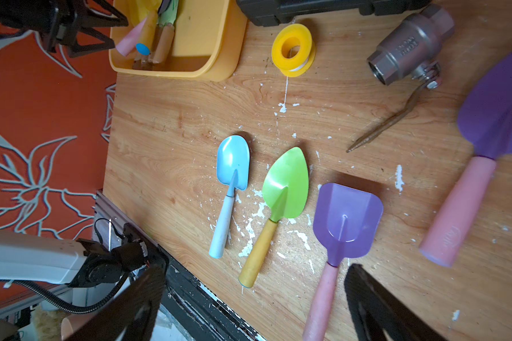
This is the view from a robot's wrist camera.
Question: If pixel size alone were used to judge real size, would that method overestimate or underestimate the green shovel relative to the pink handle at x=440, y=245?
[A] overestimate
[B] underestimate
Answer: B

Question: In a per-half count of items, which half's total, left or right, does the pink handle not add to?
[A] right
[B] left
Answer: B

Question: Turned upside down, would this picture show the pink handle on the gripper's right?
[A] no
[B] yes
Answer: A

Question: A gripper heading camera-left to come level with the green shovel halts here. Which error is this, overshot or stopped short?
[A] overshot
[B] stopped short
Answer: A

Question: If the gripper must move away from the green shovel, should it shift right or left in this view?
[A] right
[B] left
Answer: B

